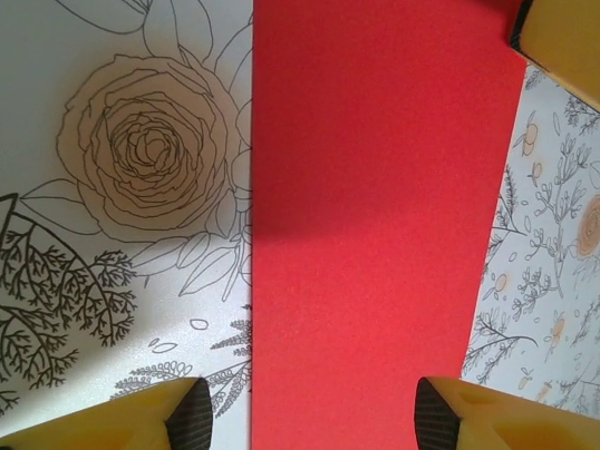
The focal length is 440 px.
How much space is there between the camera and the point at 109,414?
7.2 centimetres

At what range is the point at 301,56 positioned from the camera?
11.1cm

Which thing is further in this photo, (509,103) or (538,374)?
(538,374)

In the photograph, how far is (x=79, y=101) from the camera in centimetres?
8.6

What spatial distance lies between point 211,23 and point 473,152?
0.108 metres

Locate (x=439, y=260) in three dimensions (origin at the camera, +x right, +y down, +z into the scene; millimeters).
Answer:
(55, 14, 168)

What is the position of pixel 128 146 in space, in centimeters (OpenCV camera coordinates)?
(-3.7, -1.7, 9.3)

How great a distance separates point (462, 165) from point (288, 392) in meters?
0.102

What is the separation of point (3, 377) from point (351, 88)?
108 mm

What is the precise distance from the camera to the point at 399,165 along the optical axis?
0.461 feet

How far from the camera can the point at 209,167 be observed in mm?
105

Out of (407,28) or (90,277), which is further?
(407,28)

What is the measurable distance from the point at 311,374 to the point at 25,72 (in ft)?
0.376

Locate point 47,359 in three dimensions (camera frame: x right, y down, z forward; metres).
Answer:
(-0.055, 0.029, 0.094)

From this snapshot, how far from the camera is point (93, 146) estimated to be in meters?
0.089

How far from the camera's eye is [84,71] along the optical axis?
0.085 metres

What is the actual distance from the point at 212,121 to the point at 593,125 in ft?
0.693

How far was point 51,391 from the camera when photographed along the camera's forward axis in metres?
0.096

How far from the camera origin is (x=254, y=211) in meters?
0.115

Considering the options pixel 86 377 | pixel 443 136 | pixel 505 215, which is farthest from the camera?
pixel 505 215

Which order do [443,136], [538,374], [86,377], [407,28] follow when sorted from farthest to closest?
[538,374], [443,136], [407,28], [86,377]

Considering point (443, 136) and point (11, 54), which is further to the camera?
point (443, 136)

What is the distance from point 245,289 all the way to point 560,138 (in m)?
0.173
